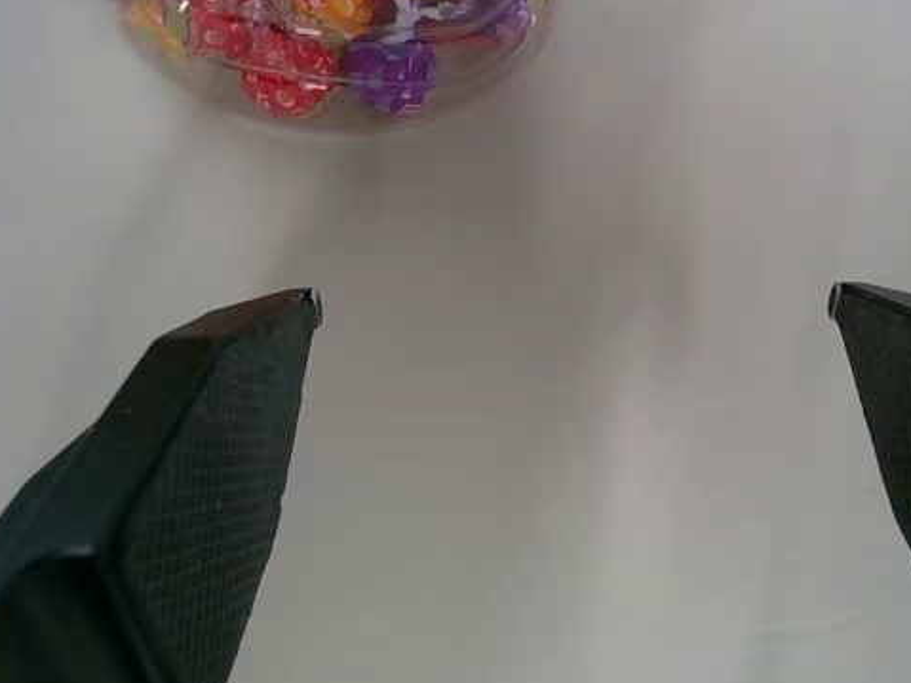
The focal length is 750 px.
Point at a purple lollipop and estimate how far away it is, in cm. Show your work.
Position in the image: (390, 75)
Edge pixels: (347, 78), (436, 78)
Apparent size = 436 - 347 = 89 px
Actual size ~ 2.1 cm
Depth = focal length * actual size / apparent size = 750 * 2.1 / 89 = 17.7 cm
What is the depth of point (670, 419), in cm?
16.6
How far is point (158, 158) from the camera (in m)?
0.174
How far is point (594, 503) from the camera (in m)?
0.154
